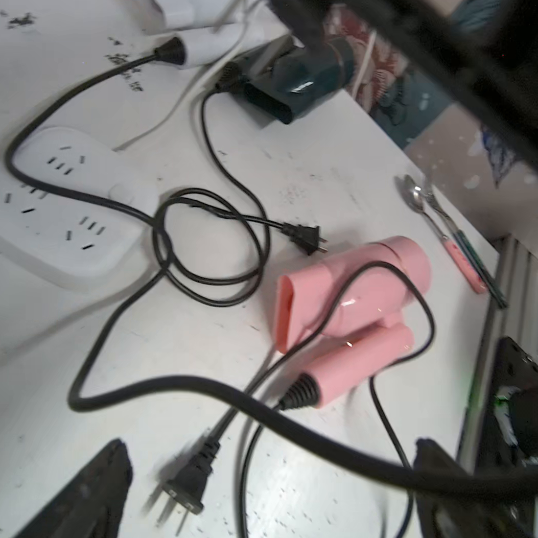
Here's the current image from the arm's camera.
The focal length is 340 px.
**Question:** If someone pokes the left side of the black plug at (303,235) from the camera's perspective, does it slide farther or closer with respect to the white power strip at (68,237)?
**Answer:** Farther.

**Question:** If you average the pixel positions of the black plug at (303,235) and the white power strip at (68,237), is the result to the left or right of the white power strip at (68,237)?
**Answer:** Right.

